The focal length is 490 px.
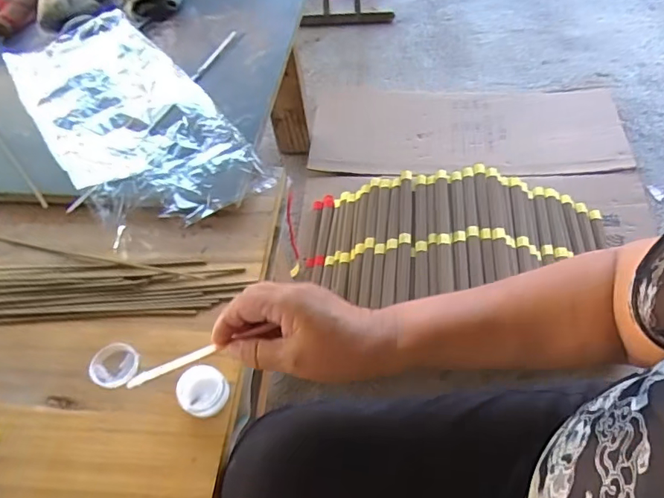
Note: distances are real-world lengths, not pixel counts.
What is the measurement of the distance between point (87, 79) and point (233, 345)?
1.423 feet

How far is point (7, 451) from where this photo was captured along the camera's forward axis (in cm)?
39.8

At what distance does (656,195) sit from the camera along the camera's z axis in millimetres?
997

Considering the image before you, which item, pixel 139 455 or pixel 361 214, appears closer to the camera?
pixel 139 455

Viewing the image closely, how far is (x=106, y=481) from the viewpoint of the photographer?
14.73 inches

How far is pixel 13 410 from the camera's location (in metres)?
0.418

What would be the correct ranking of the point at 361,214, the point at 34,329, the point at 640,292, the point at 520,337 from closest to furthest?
1. the point at 640,292
2. the point at 520,337
3. the point at 34,329
4. the point at 361,214

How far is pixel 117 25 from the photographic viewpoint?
2.273ft

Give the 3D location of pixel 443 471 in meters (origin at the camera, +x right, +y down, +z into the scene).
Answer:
(0.085, 0.169, 0.354)

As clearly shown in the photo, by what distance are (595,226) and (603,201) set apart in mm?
64

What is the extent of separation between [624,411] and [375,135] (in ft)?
3.324

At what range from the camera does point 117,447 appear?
390 mm

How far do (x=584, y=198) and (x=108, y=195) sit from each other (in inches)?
35.27

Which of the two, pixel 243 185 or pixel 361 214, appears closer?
pixel 243 185

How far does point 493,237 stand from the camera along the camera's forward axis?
2.629 ft

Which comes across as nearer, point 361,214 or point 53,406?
point 53,406

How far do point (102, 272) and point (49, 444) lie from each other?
0.526ft

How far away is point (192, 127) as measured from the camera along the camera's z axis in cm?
56.7

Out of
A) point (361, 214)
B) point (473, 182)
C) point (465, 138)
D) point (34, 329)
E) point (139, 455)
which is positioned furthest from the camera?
point (465, 138)

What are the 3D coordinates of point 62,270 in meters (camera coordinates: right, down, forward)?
(-0.260, 0.022, 0.500)

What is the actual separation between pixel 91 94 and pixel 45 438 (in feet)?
1.288

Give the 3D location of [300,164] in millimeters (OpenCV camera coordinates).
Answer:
(-72, -203, 1201)

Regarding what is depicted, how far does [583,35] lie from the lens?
135.4 centimetres
